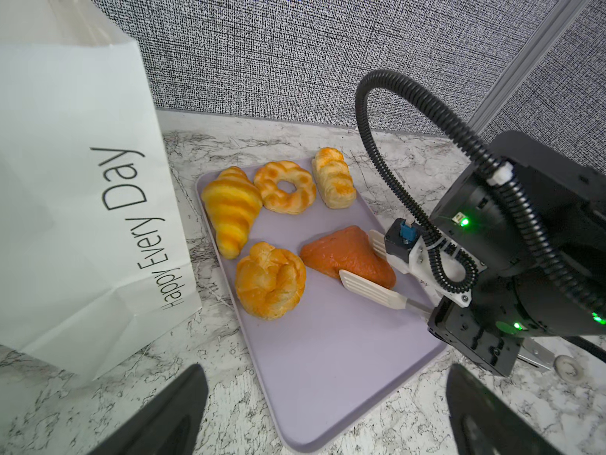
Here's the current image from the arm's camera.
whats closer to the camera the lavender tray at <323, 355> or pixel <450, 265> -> Pixel <450, 265>
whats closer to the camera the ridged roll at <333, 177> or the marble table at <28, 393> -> The marble table
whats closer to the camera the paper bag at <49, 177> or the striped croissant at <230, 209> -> The paper bag
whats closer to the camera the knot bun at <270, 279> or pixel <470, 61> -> The knot bun at <270, 279>
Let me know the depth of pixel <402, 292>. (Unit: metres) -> 0.380 m
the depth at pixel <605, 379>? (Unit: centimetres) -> 37.2 cm
